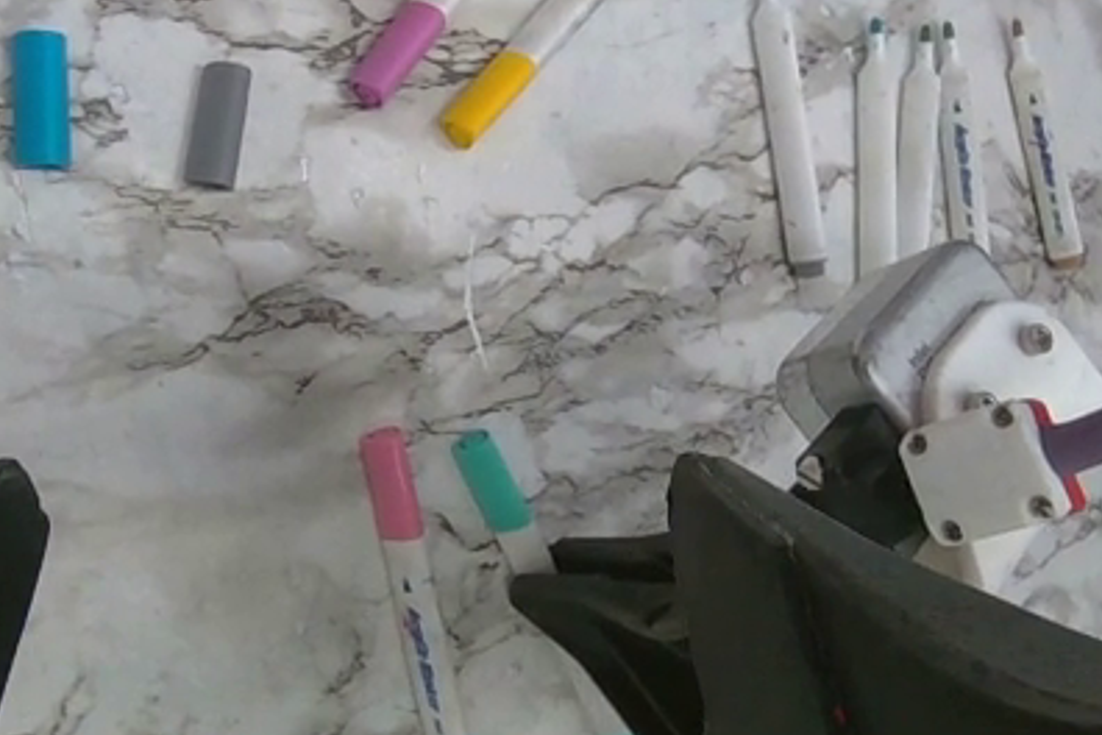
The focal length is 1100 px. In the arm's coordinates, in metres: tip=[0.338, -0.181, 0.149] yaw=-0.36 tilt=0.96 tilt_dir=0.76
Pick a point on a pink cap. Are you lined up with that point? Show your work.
Pink cap: at (416, 26)
Going straight down, the gripper lands at: (79, 402)
Gap right in the image ≈ 0.087 m
Gap up in the image ≈ 0.097 m
Image right, in the arm's axes = (cos(yaw), sin(yaw)) = (cos(-0.36), sin(-0.36)) = (0.936, -0.352)
Image up, in the arm's axes = (-sin(yaw), cos(yaw)) = (0.352, 0.936)
Move = gap right × image right + gap up × image up = 0.087 × (0.936, -0.352) + 0.097 × (0.352, 0.936) = (0.116, 0.060) m
Target = tip + move = (0.338, -0.181) + (0.116, 0.060) = (0.454, -0.121) m
Length of the move = √(0.116² + 0.060²) = 0.131 m
Lined up (within 0.02 m)? 0.131 ≥ 0.02, so no
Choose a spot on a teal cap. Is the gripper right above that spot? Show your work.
Teal cap: at (491, 483)
Going straight down, the gripper lands at: (79, 402)
Gap right in the image ≈ 0.117 m
Gap up in the image ≈ -0.030 m
Image right, in the arm's axes = (cos(yaw), sin(yaw)) = (cos(-0.36), sin(-0.36)) = (0.936, -0.352)
Image up, in the arm's axes = (-sin(yaw), cos(yaw)) = (0.352, 0.936)
Move = gap right × image right + gap up × image up = 0.117 × (0.936, -0.352) + (-0.030) × (0.352, 0.936) = (0.099, -0.069) m
Target = tip + move = (0.338, -0.181) + (0.099, -0.069) = (0.437, -0.250) m
Length of the move = √(0.099² + (-0.069)²) = 0.121 m
Lined up (within 0.02 m)? 0.121 ≥ 0.02, so no
